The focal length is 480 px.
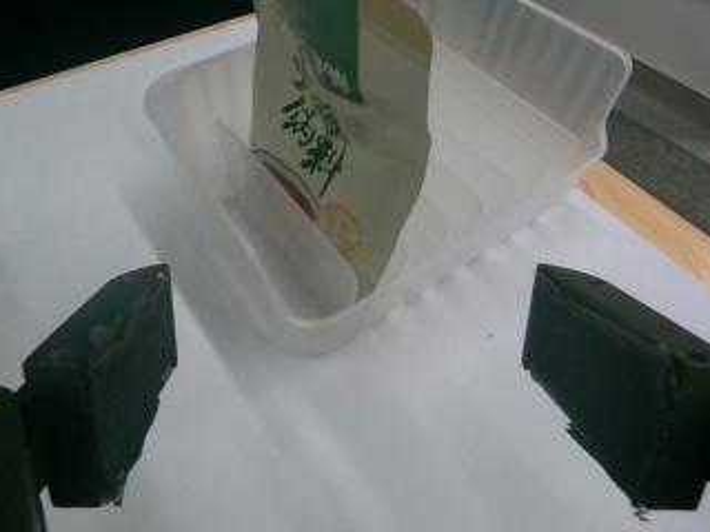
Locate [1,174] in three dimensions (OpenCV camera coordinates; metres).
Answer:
(-0.239, -0.062, 0.303)

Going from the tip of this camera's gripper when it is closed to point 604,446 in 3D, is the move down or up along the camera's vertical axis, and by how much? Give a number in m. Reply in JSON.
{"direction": "down", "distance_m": 0.022}

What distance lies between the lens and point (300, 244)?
247 mm

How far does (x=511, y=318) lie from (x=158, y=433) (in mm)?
195

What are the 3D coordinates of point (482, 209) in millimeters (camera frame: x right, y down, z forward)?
(75, -34, 296)

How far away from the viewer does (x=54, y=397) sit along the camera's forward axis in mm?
59

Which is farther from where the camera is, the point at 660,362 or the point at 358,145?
the point at 358,145

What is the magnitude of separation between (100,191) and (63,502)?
0.280 meters

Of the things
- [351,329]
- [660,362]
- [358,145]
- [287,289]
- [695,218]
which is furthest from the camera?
[695,218]

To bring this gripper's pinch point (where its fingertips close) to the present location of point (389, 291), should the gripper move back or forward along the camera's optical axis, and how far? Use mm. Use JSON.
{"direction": "forward", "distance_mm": 116}

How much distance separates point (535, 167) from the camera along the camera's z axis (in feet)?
0.942

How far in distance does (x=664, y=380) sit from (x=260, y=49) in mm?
205

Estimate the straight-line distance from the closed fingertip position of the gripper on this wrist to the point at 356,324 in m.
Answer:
0.130

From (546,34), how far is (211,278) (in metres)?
0.243

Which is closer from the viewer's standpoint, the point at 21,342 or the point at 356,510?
the point at 356,510

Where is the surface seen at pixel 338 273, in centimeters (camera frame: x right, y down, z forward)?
(-0.8, 0.4, 22.1)

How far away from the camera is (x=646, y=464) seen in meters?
0.071

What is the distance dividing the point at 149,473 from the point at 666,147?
1.533m

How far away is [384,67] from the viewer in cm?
14.1

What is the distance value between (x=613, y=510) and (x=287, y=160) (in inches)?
8.58

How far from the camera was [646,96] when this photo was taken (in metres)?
1.479

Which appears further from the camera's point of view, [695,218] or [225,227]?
[695,218]

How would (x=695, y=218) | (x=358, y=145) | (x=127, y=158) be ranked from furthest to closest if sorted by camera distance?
(x=695, y=218), (x=127, y=158), (x=358, y=145)

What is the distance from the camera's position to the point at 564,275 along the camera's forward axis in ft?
0.294

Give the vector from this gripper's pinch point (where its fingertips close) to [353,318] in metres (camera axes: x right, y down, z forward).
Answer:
(0.001, 0.018, 0.114)

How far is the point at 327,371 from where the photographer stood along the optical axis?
0.815 feet

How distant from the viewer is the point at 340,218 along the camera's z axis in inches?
8.50
